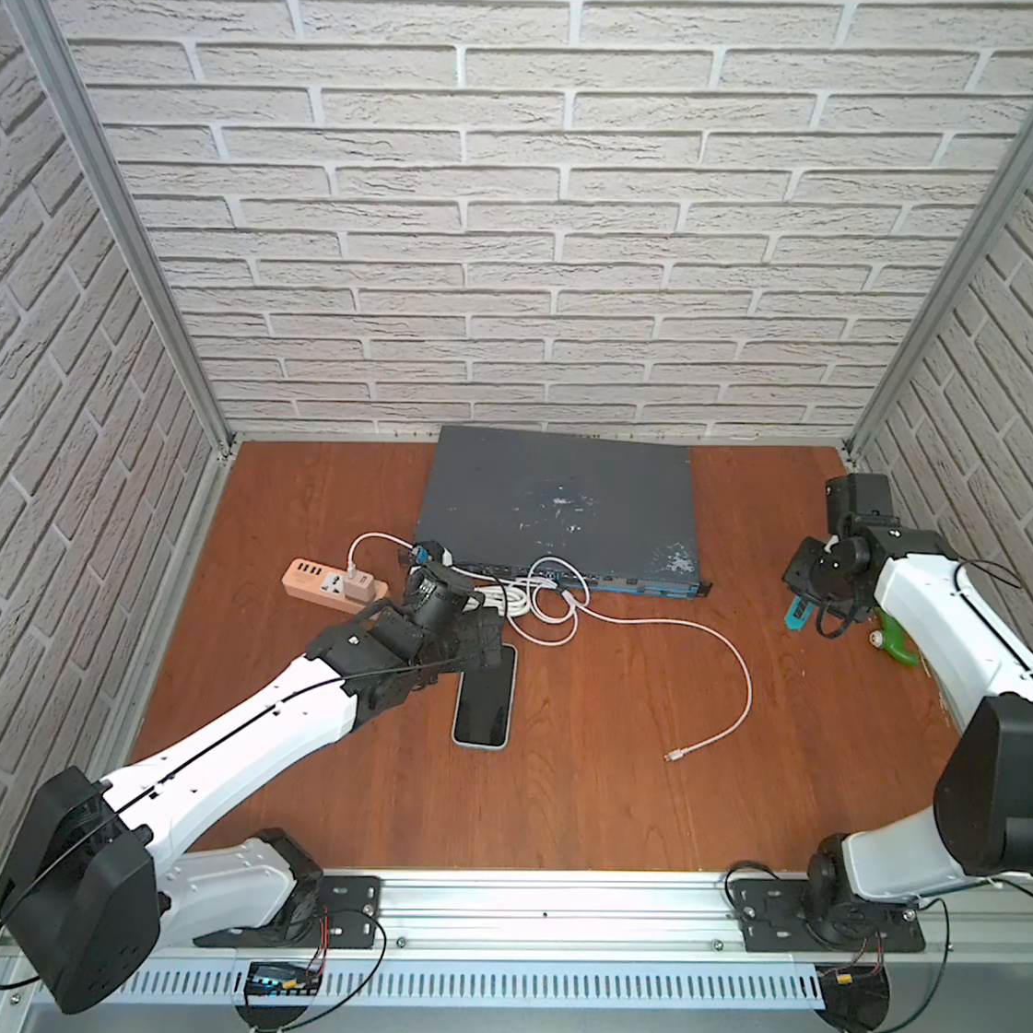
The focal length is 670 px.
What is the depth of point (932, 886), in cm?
56.4
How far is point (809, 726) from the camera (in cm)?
89.2
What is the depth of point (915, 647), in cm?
97.7
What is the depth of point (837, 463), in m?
1.209
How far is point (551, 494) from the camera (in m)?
1.104
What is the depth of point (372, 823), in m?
0.824
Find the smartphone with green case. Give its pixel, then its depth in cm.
(485, 712), 108.5 cm
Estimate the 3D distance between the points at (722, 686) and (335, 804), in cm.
54.1
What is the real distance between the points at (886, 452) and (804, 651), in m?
0.460
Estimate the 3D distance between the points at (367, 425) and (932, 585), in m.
0.953
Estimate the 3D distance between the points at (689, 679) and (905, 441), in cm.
58.8
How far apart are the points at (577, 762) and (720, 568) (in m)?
0.394
